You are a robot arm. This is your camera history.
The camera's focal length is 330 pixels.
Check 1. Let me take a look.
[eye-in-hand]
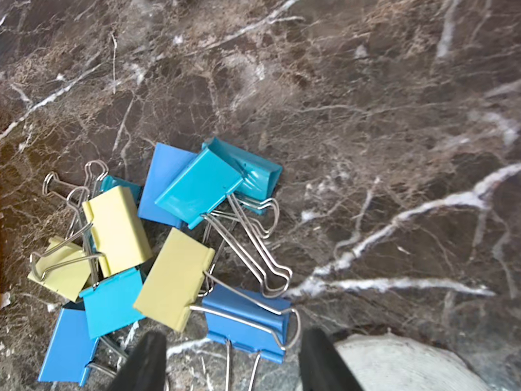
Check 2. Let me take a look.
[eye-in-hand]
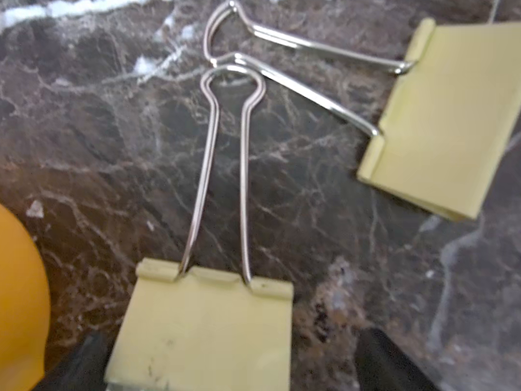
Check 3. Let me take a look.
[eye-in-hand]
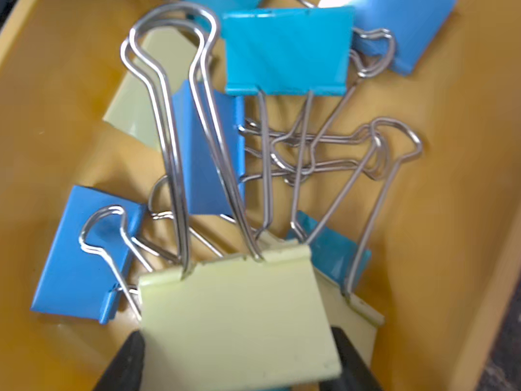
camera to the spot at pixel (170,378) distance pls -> 8.6cm
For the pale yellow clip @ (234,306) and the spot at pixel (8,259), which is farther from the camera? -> the spot at pixel (8,259)
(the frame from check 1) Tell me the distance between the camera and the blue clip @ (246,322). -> 19.5cm
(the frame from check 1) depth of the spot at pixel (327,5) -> 22.2cm
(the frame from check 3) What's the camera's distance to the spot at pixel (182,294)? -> 9.5cm
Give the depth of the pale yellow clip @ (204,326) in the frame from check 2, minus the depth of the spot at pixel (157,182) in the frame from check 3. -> -5.5cm
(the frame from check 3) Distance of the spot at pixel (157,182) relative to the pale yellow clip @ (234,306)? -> 8.2cm
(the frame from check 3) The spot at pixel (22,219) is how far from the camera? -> 13.0cm
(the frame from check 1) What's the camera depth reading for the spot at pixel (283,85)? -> 22.6cm
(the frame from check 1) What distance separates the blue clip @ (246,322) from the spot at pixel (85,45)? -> 25.9cm
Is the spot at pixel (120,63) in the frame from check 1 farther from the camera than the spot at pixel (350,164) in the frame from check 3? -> yes
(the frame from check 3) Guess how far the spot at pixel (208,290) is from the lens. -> 9.5cm
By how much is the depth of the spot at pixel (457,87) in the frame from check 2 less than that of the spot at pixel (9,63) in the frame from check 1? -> 20.2cm
